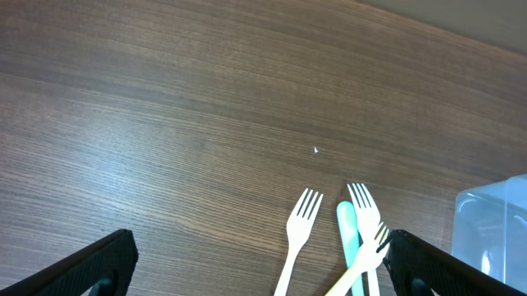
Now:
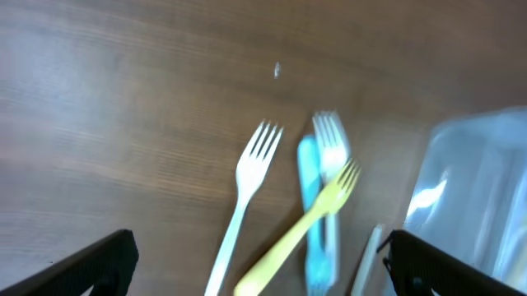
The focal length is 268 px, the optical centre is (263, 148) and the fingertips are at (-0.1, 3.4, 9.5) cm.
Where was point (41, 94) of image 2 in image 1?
[152, 164]
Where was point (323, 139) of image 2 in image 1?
[358, 202]
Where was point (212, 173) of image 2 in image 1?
[267, 227]
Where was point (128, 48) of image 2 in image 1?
[211, 134]
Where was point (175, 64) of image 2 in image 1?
[243, 145]
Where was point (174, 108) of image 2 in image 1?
[241, 176]
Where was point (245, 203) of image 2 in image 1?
[295, 255]
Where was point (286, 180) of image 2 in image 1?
[329, 237]
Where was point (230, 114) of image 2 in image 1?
[282, 181]
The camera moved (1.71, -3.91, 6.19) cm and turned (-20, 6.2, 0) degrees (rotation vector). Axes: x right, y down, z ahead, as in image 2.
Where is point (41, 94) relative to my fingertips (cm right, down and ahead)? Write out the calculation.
Same point in image 1: (152, 164)
Lens distortion: small
With the camera's turn undone = (152, 164) rotated by (20, -6.2, 0) degrees = (110, 66)
Disparity in x = 110 - 41 = 69 px
Pixels from centre = 110 - 263 = -153 px
Depth = (focal length * move right - pixels from centre * move ahead) / disparity = (268 * 1.71 - (-153) * 6.19) / 69 = (458.28 - (-947.07)) / 69 = 1405.35 / 69 = 20.4 cm
Right of the camera ~ -17.2 cm
Down from the camera ~ -4.1 cm
Offset = (right, down, depth) - fingertips = (-17.2, -4.1, 20.4) - (-0.1, 3.4, 9.5) = (-17.1, -7.5, 10.9) cm
Between the fingers? no
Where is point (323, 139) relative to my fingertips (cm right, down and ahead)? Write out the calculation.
Same point in image 1: (358, 202)
Lens distortion: small
With the camera's turn undone = (358, 202) rotated by (20, -6.2, 0) degrees = (326, 107)
Disparity in y = 107 - 139 = -32 px
Pixels from centre = 107 - 148 = -41 px
Depth = (focal length * move down - pixels from centre * move ahead) / disparity = (268 * (-3.91) - (-41) * 6.19) / (-32) = (-1047.88 - (-253.79)) / (-32) = -794.09 / (-32) = 24.8 cm
Right of the camera = (x - centre x) * depth / focal length = (323 - 263) * 24.8 / 268 = 5.6 cm
Down from the camera = (y - centre y) * depth / focal length = (139 - 148) * 24.8 / 268 = -0.8 cm
Offset = (right, down, depth) - fingertips = (5.6, -0.8, 24.8) - (-0.1, 3.4, 9.5) = (5.7, -4.2, 15.3) cm
Between the fingers? no
